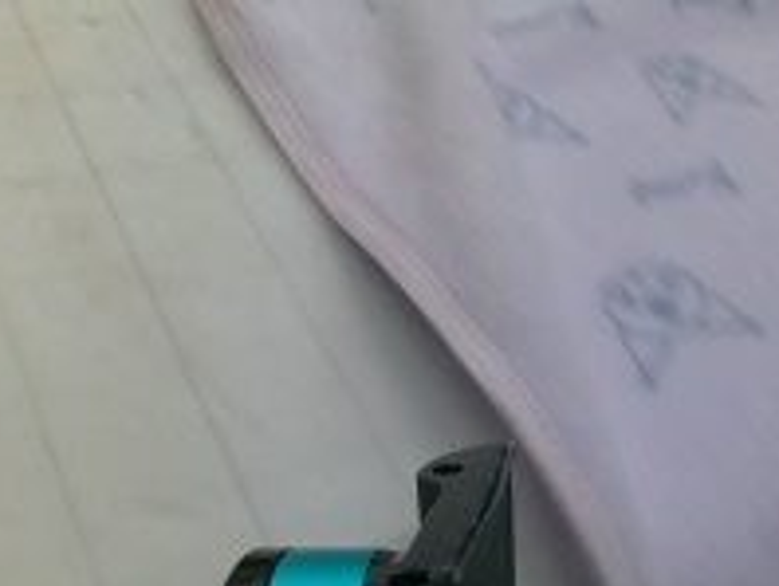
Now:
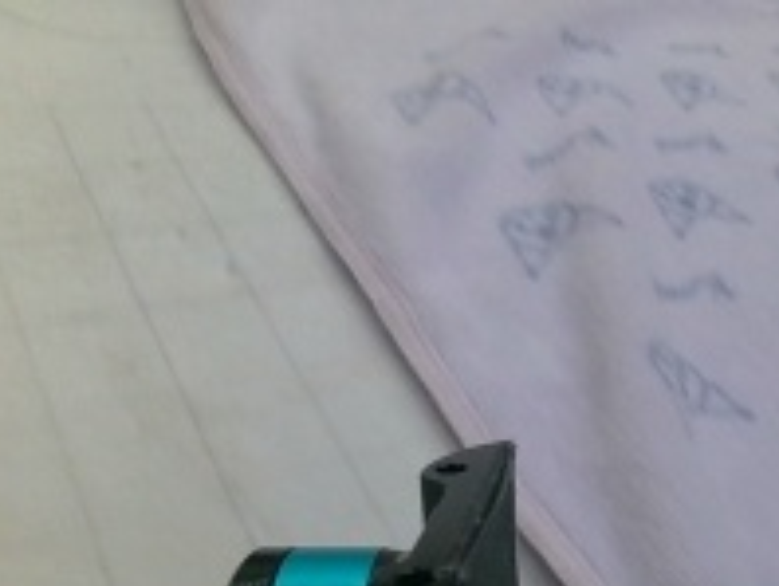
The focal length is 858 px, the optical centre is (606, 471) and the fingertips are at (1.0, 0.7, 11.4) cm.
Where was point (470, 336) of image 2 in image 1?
[440, 219]
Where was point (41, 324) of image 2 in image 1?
out of view
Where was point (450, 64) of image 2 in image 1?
out of view
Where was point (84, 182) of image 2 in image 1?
[32, 39]
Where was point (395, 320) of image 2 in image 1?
[339, 202]
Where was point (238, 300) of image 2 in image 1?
[200, 164]
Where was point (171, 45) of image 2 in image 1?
out of view
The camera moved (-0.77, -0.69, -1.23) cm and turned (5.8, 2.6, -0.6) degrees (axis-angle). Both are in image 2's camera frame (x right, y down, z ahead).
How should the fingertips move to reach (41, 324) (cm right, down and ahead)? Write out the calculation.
In image 1: out of view, so can't triangulate
Depth ≈ 15.0 cm
Right of the camera = (x - centre x) · depth / focal length = (41 - 606) · 15.0 / 858 = -9.9 cm
Down from the camera = (y - centre y) · depth / focal length = (324 - 471) · 15.0 / 858 = -2.6 cm
Offset = (right, down, depth) - fingertips = (-9.9, -2.6, 15.0) - (1.0, 0.7, 11.4) = (-10.9, -3.3, 3.6) cm
Would closing now pinch that exact spot? no
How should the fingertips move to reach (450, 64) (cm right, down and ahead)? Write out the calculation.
In image 1: out of view, so can't triangulate
Depth ≈ 26.0 cm
Right of the camera = (x - centre x) · depth / focal length = (450 - 606) · 26.0 / 858 = -4.7 cm
Down from the camera = (y - centre y) · depth / focal length = (64 - 471) · 26.0 / 858 = -12.3 cm
Offset = (right, down, depth) - fingertips = (-4.7, -12.3, 26.0) - (1.0, 0.7, 11.4) = (-5.7, -13.0, 14.6) cm
Would closing now pinch that exact spot? no
